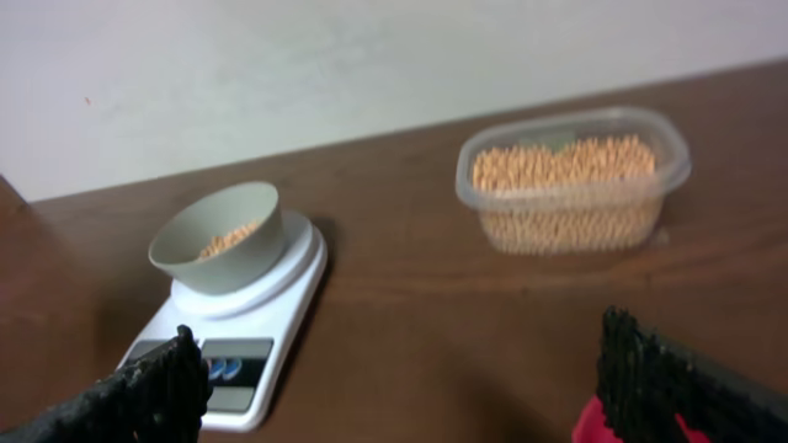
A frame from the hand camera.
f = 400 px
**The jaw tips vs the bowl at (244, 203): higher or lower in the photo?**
lower

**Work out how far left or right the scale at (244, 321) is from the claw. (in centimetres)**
left by 12.0 centimetres

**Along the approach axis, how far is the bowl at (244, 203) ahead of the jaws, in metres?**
0.292 metres

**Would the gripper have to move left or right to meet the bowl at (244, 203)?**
left

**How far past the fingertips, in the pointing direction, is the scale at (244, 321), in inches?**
7.4 inches

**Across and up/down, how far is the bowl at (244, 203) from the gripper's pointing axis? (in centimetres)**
left by 14.6 centimetres and down by 7.8 centimetres

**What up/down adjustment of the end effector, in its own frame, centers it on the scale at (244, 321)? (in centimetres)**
down by 14.0 centimetres

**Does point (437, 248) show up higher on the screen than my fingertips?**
yes

